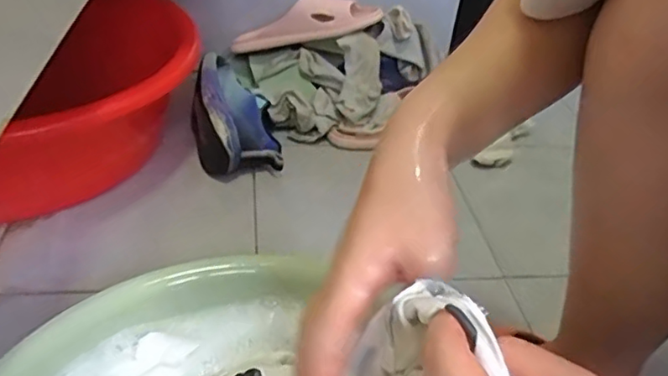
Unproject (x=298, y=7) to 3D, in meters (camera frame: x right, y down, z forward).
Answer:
(-0.058, -0.292, 0.945)

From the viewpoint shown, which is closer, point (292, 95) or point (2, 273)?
point (2, 273)

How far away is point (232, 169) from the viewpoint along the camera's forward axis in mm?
806

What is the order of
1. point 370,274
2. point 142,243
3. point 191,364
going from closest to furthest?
1. point 370,274
2. point 191,364
3. point 142,243

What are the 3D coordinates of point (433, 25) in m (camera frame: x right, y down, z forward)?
(0.185, -0.302, 1.083)

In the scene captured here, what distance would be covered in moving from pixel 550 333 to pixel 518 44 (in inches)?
17.54

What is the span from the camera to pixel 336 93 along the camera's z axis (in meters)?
0.927

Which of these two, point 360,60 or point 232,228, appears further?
point 360,60

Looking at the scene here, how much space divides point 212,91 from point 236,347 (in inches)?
18.66

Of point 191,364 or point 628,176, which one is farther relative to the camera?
point 191,364

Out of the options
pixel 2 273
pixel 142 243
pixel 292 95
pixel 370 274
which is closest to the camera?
pixel 370 274

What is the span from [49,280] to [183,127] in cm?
33.9

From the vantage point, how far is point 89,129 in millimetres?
623

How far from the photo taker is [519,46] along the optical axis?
34.2cm

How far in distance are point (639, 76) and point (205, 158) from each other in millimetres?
634

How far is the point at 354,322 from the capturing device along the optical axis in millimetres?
281

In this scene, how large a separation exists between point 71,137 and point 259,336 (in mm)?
304

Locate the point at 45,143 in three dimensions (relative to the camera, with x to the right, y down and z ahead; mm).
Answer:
(-288, -45, 581)

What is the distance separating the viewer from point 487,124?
1.112 feet

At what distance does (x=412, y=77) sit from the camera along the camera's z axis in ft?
3.235

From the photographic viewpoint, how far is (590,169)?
1.240 ft

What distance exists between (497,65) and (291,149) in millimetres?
549

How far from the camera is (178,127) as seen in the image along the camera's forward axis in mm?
896
